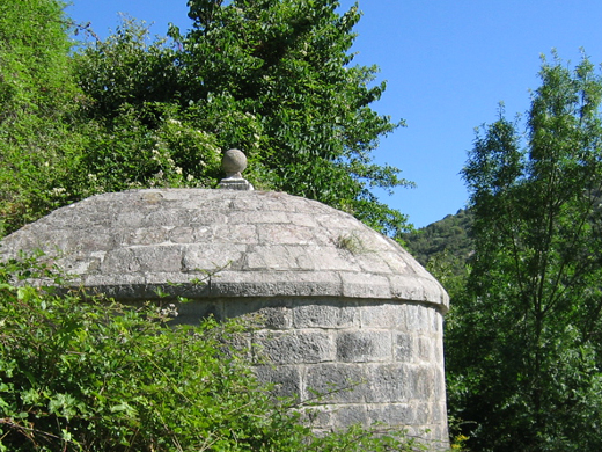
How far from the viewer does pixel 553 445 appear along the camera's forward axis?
9053mm

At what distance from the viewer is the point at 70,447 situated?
332 centimetres

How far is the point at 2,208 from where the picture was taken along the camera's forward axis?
866 centimetres

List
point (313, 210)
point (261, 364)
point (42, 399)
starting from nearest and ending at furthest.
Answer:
point (42, 399) → point (261, 364) → point (313, 210)

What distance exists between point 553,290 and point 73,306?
888 centimetres

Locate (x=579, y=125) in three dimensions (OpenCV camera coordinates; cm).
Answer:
(420, -151, 1132)

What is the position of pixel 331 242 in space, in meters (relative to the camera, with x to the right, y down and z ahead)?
(0.21, 0.11, 5.04)

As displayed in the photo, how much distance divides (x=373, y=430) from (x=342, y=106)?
8294 mm

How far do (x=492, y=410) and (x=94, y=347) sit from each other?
8.58 meters

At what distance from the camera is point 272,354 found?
14.8 ft

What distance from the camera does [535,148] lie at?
36.9ft

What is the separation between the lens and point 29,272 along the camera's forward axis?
11.2ft

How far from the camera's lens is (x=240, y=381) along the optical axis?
393cm

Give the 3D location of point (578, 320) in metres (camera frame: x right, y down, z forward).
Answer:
(4.16, 1.42, 11.12)

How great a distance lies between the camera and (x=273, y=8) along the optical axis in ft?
40.5

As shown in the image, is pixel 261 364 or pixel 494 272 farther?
pixel 494 272

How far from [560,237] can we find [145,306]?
28.4ft

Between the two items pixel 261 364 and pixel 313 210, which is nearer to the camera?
pixel 261 364

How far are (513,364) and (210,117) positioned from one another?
5.50m

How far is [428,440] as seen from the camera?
4.74 m

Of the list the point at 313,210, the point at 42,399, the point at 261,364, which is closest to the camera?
the point at 42,399

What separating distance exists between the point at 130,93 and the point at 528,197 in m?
6.60

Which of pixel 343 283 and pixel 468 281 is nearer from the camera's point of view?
pixel 343 283
